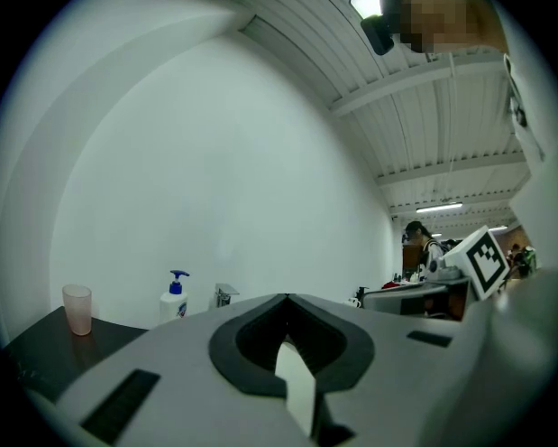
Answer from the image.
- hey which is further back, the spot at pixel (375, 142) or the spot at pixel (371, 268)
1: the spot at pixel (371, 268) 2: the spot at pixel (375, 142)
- 2: the spot at pixel (375, 142)
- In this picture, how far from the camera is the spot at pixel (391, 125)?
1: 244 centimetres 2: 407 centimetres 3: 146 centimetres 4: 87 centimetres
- 3: 146 centimetres
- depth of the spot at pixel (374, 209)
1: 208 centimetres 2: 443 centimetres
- 1: 208 centimetres
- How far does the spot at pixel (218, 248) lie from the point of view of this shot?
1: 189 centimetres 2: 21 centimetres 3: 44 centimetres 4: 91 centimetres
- 3: 44 centimetres
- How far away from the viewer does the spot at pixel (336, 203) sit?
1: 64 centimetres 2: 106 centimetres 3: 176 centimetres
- 2: 106 centimetres
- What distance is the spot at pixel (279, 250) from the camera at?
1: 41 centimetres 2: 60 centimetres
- 2: 60 centimetres
